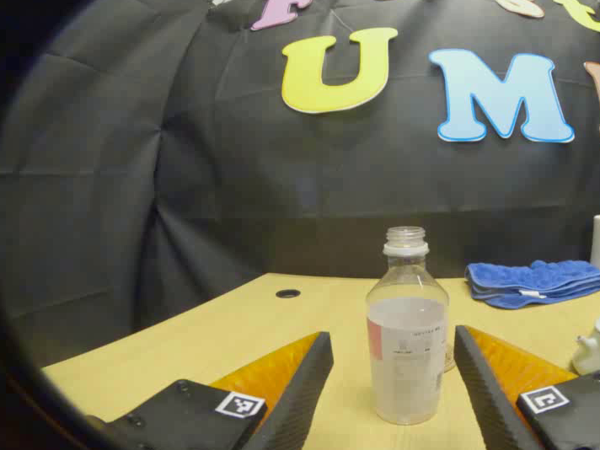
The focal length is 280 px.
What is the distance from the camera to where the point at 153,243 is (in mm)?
910

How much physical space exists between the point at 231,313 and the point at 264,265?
24.5cm

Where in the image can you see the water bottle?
(407, 329)

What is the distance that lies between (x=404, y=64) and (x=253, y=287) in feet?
2.387

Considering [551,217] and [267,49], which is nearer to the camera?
[551,217]

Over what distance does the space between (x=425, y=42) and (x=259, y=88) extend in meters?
0.471

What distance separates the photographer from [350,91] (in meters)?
0.567

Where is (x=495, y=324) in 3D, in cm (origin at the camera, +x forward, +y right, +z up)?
(31.0, 28.6, -18.7)

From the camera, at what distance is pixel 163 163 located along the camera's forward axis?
0.855 m

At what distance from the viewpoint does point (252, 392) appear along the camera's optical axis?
0.088m

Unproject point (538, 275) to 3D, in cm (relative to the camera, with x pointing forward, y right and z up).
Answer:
(38.0, 47.0, -12.9)

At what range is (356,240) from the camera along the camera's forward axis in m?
0.615

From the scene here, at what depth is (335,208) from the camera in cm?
62.1

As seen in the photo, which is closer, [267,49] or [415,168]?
[415,168]

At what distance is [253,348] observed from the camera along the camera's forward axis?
36.7cm

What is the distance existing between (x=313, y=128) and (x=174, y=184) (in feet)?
1.726

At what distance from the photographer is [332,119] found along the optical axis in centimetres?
59.6

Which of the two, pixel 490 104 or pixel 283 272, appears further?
pixel 283 272
